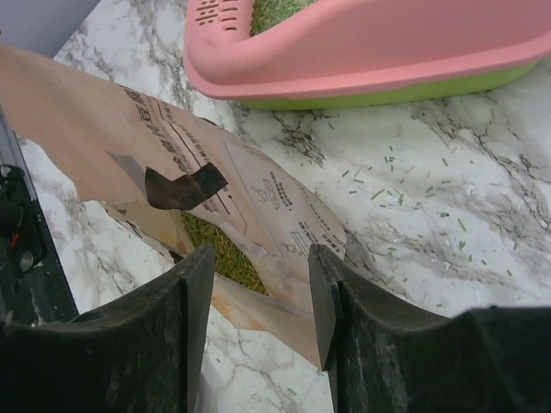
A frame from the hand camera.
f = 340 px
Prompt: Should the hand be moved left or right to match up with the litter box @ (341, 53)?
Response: right

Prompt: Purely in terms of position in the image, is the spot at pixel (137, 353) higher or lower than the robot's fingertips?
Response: lower

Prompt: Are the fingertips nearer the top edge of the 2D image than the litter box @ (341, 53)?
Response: no

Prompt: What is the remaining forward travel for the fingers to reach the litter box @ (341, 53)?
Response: 17.3 centimetres

